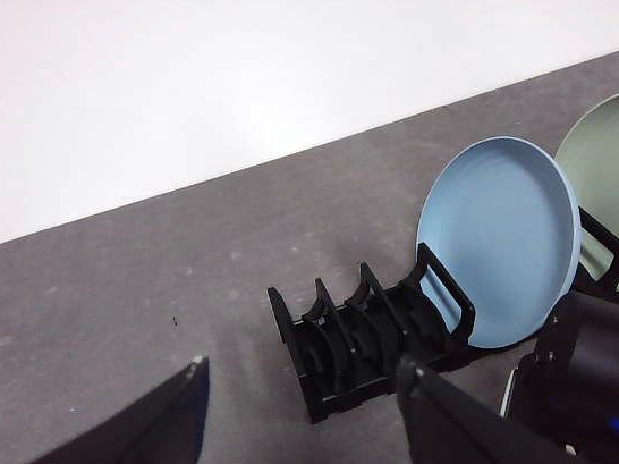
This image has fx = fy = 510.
Operator: Along the approach direction, how far must the gripper still advance to reach the blue plate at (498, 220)?
Robot: 388 millimetres ahead.
Operator: What is the lateral distance, with direction, from the gripper tips to the blue plate?
Robot: About 195 millimetres to the right.
